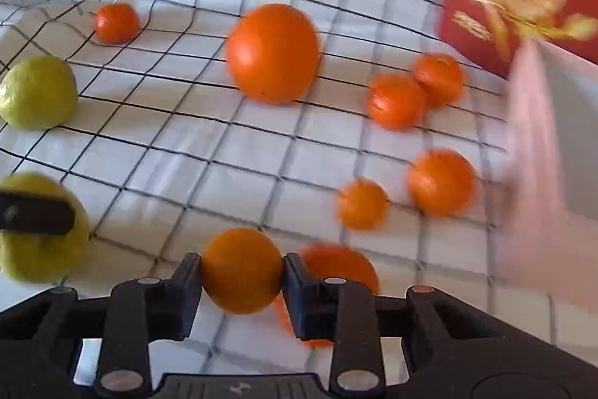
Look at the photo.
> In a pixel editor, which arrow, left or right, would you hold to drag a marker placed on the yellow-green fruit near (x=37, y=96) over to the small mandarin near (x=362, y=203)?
right
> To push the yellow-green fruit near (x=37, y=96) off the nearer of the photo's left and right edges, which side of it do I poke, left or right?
right
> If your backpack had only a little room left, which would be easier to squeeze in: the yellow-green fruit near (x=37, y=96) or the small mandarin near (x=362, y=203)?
the small mandarin
